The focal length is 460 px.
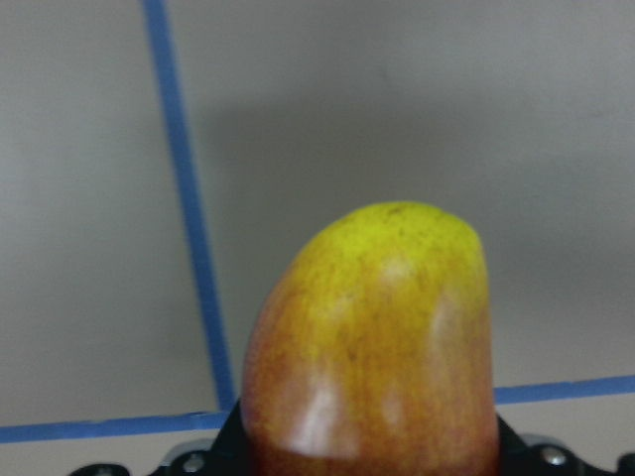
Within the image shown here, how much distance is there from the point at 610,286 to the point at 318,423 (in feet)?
0.65

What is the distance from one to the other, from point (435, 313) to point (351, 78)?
0.13 metres

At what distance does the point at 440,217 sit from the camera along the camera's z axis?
0.476ft

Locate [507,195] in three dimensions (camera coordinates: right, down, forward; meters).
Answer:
(0.093, -0.022, 0.229)

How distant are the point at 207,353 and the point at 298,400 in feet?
0.48

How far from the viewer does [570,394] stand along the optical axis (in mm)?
256

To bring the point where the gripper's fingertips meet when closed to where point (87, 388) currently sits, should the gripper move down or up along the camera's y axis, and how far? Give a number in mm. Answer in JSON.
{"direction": "down", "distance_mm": 26}

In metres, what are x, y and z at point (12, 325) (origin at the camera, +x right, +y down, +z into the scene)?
(-0.167, 0.047, 0.249)

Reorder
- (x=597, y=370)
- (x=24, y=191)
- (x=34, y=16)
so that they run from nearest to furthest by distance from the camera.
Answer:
(x=34, y=16) → (x=24, y=191) → (x=597, y=370)

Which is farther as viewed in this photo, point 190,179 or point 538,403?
point 538,403

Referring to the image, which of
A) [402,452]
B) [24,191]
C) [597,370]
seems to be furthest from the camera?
[597,370]

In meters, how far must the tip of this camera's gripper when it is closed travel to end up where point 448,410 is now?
0.05

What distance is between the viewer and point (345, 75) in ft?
0.71

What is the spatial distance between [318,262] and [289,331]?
2.1cm

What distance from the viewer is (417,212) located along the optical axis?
0.14 metres

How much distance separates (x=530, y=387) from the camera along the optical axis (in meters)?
0.26

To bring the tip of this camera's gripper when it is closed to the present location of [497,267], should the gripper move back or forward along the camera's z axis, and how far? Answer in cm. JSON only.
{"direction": "forward", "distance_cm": 7.8}

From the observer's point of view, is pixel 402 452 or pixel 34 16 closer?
pixel 402 452

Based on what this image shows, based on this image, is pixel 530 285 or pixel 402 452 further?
pixel 530 285

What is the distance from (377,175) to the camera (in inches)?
8.94

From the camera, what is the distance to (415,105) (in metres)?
0.22

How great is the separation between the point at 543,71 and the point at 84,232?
9.35 inches

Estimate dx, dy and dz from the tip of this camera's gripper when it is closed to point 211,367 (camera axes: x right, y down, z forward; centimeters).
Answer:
(-7.2, 1.3, 9.4)

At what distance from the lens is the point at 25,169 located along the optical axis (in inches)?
8.99

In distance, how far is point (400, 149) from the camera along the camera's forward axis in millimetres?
224

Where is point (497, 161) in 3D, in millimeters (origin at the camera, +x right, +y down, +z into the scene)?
(87, -38, 225)
